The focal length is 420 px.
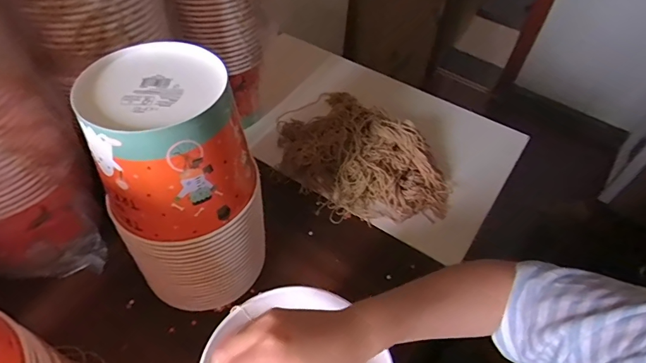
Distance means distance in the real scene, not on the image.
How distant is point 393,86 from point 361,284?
1.675ft

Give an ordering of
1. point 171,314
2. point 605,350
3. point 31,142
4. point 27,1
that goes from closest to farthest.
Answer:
point 605,350 → point 27,1 → point 31,142 → point 171,314

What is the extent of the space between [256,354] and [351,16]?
52.21 inches

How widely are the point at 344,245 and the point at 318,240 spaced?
0.04 m

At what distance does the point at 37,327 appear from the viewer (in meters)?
0.50

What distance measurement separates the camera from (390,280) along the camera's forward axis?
572 millimetres

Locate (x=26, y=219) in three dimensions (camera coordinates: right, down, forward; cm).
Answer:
(-33.4, 4.2, 47.2)

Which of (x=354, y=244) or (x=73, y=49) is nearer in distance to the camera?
(x=73, y=49)

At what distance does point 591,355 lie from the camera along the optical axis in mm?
314

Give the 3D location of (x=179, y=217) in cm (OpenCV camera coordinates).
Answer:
(-13.6, 3.4, 39.8)

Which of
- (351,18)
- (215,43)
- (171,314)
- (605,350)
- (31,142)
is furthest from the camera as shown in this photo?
(351,18)

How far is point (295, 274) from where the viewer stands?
0.58 metres

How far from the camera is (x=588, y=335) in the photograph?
314mm

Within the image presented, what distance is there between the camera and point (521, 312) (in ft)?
1.23

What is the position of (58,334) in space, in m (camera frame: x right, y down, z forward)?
(-0.315, 0.182, 0.500)

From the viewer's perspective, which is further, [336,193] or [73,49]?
[336,193]

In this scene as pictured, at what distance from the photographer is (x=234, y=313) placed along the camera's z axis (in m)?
0.38

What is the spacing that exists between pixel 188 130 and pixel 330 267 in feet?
1.03

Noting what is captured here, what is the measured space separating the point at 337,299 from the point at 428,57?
133.5cm

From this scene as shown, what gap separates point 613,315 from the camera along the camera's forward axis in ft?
0.99

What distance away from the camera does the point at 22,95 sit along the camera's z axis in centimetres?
40.4

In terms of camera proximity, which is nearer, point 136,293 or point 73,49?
point 73,49

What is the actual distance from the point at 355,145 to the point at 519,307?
1.165ft
